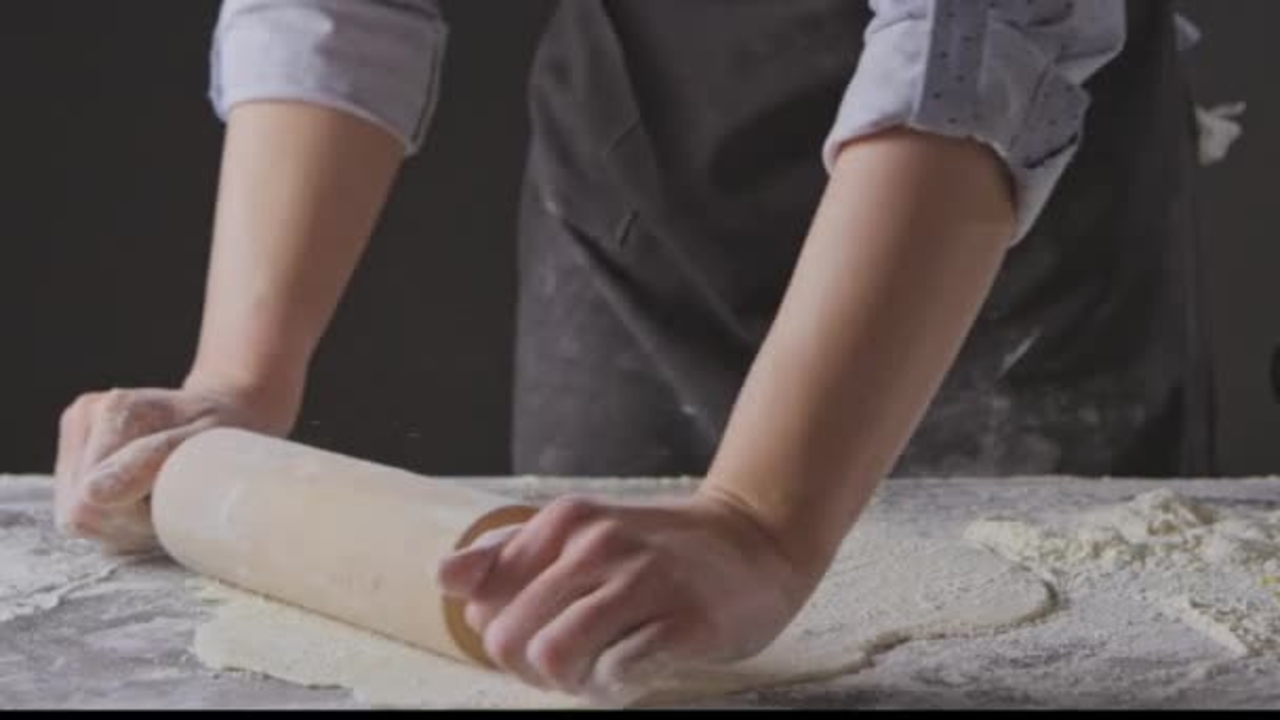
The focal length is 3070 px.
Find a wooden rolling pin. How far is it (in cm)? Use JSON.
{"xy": [325, 531], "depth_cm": 135.1}
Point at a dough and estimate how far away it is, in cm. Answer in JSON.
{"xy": [807, 649], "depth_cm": 131.8}
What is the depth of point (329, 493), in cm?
136.3
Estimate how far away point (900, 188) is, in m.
1.31
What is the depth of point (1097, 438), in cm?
180.3
